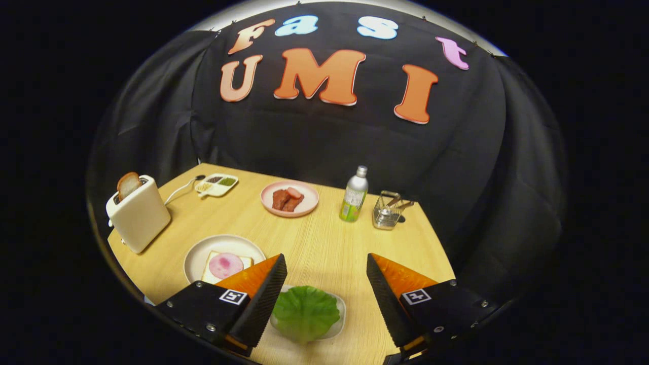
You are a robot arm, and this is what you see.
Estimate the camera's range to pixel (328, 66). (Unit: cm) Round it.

50 cm

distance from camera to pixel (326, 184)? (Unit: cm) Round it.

80 cm

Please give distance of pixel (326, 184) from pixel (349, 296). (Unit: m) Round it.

0.60 m

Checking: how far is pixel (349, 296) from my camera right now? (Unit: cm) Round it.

27 cm

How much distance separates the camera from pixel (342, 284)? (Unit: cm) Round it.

30 cm

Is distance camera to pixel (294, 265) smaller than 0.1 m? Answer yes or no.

no

